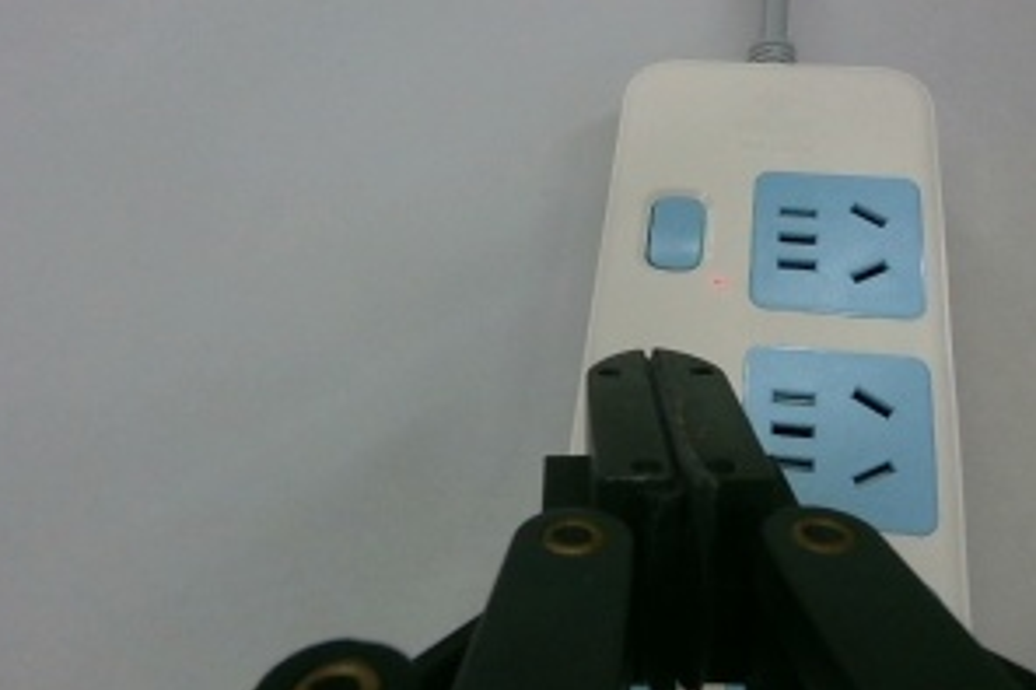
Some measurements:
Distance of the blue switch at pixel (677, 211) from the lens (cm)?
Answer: approx. 16.3 centimetres
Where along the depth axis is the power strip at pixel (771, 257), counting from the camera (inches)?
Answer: approx. 6.1 inches
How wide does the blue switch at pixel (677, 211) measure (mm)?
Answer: approx. 12 millimetres
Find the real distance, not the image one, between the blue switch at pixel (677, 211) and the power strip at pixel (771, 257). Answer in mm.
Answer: approx. 23 millimetres
